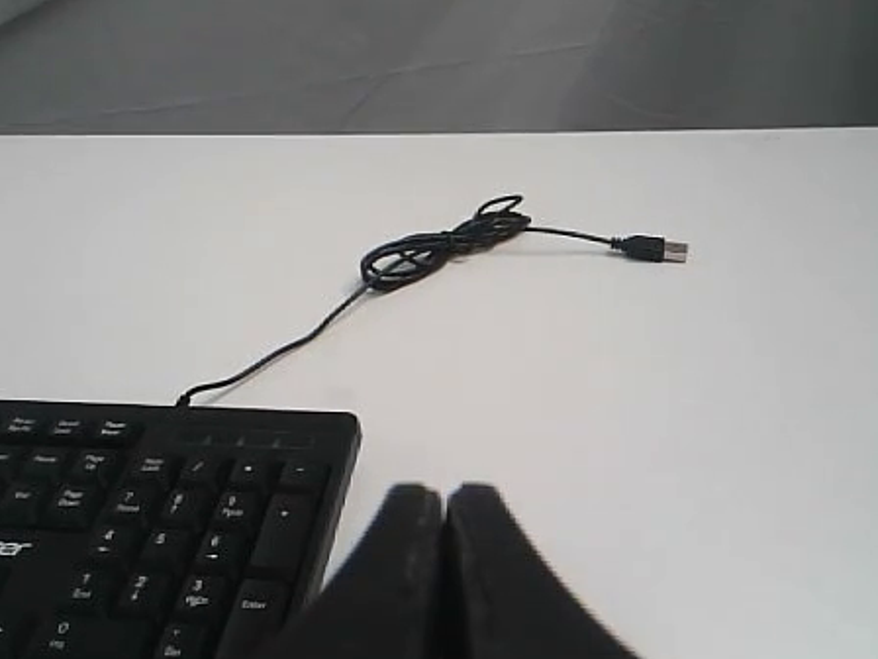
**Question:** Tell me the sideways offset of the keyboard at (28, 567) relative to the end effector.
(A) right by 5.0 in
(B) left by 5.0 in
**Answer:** (B)

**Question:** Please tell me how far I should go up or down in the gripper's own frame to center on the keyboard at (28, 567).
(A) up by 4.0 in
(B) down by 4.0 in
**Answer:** (B)

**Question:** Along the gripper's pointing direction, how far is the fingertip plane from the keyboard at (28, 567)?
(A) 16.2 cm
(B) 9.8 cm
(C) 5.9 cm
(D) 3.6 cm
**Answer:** (A)

